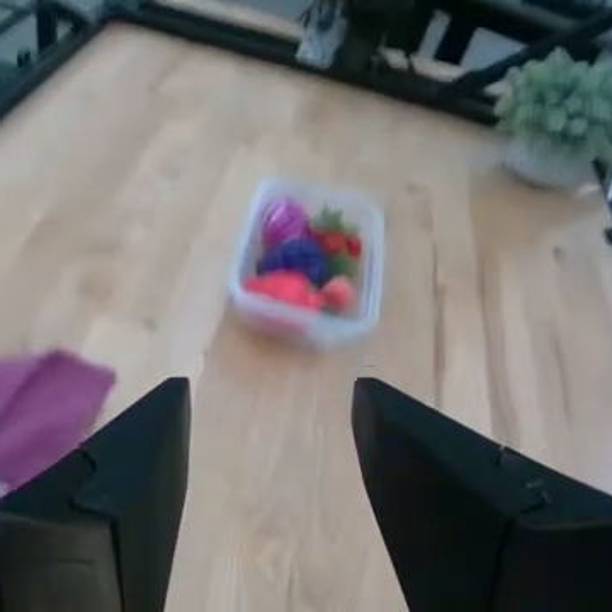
How far must the fingertips go to be at the tub near (301, 334)? (Unit: centimetres) Format: JSON Answer: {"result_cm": 33.4}
What lateral correction lines the TCP up with the fruit near (301, 262)? (Unit: centimetres) Format: JSON Use signs: + is left. Answer: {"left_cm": -5.3}
Is the fruit near (301, 262) still farther away than 80 centimetres along the line the tool tip is pointing? Format: JSON Answer: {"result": false}
